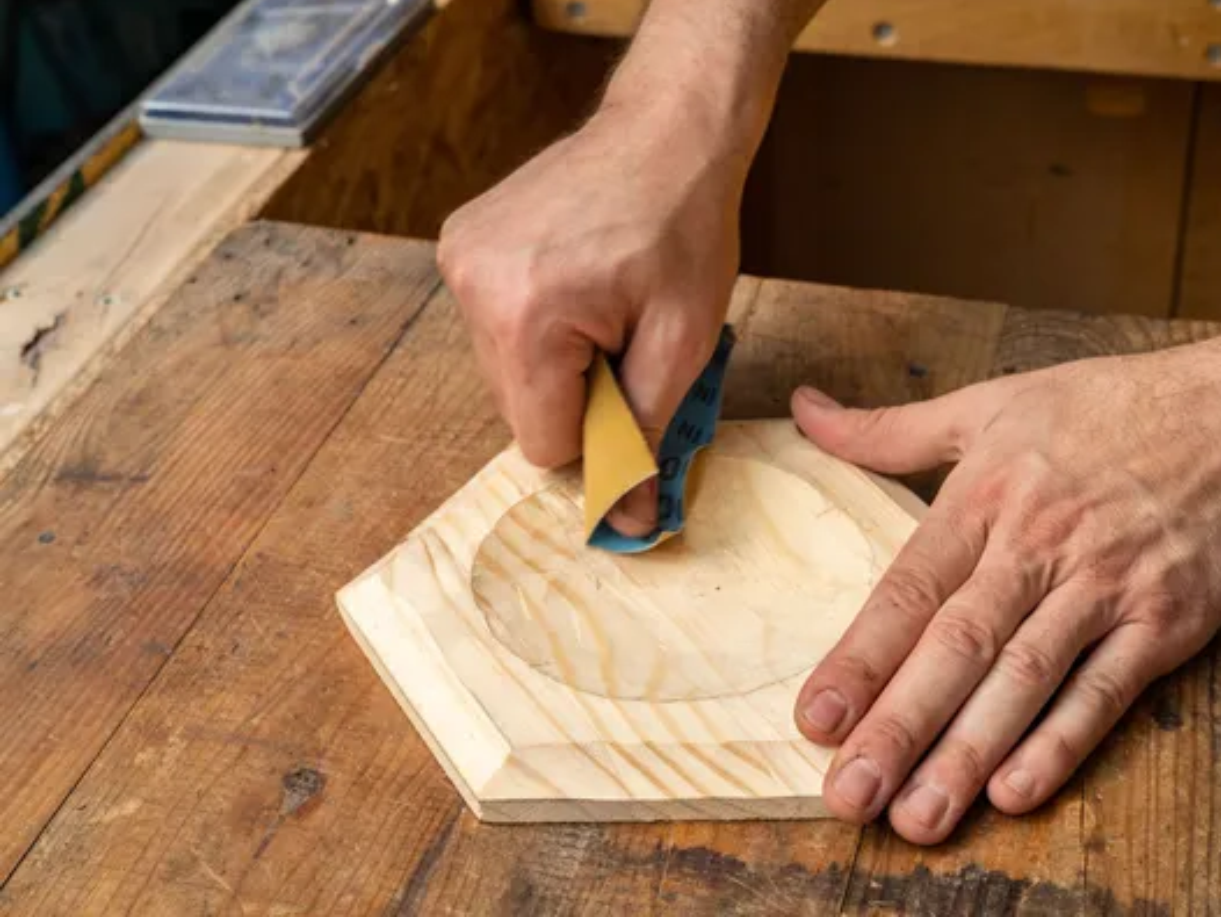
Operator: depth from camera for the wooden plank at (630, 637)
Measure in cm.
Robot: Approximately 69.0cm.
